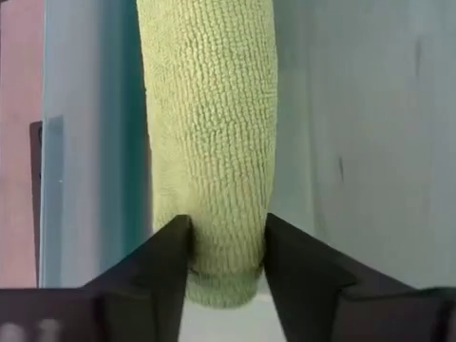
the green towel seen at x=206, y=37 camera distance: 9 centimetres
Vertical fingertip aim correction toward the green towel (wrist cam): up
